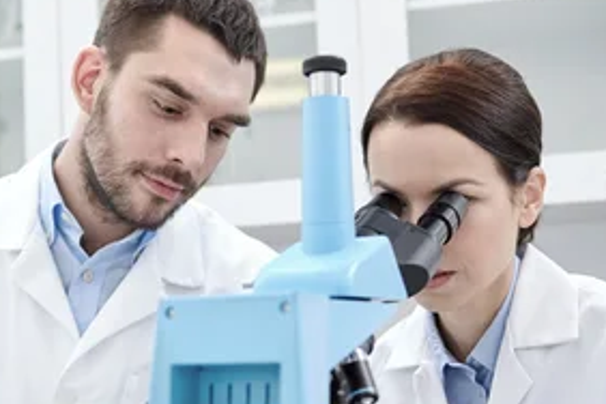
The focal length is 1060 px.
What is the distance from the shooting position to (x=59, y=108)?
2.36m

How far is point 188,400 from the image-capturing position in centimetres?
80

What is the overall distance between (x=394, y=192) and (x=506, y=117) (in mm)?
178

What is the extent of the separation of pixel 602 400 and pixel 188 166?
2.15 feet

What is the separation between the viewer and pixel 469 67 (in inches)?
55.4

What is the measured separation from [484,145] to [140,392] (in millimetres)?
592

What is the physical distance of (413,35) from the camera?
2274mm

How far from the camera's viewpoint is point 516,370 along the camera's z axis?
1350mm

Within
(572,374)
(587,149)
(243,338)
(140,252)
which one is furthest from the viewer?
(587,149)

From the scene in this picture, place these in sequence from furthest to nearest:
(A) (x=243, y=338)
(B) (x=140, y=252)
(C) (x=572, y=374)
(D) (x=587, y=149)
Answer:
1. (D) (x=587, y=149)
2. (B) (x=140, y=252)
3. (C) (x=572, y=374)
4. (A) (x=243, y=338)

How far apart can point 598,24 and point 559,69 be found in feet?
0.38

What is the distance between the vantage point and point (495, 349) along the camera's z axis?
143 cm

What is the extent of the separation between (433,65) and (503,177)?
17cm

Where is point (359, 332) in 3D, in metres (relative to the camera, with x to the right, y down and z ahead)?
(0.04, 0.10, 0.83)

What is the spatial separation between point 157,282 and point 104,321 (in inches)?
4.2

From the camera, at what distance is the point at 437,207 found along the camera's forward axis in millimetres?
1114

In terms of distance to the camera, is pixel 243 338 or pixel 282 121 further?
pixel 282 121

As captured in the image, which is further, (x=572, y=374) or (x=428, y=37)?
(x=428, y=37)

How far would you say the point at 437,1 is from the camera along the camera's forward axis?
7.52 ft

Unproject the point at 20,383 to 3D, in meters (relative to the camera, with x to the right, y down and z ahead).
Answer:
(-0.42, 0.27, 1.54)

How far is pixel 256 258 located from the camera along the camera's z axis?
1719mm

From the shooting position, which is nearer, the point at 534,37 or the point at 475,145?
the point at 475,145

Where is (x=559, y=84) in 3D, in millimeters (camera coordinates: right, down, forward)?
(532, -242, 2286)
